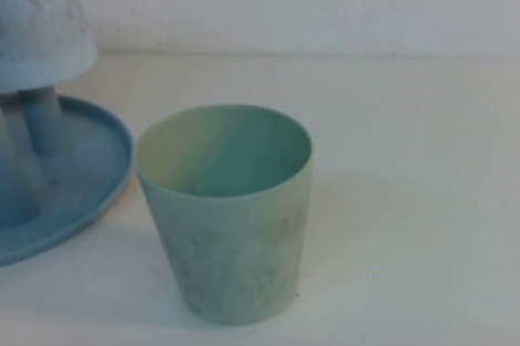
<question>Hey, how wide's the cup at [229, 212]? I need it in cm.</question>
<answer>6.9 cm</answer>
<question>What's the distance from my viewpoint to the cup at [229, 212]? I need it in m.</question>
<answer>0.272 m</answer>
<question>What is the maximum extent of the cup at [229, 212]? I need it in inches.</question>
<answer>4.2 in</answer>
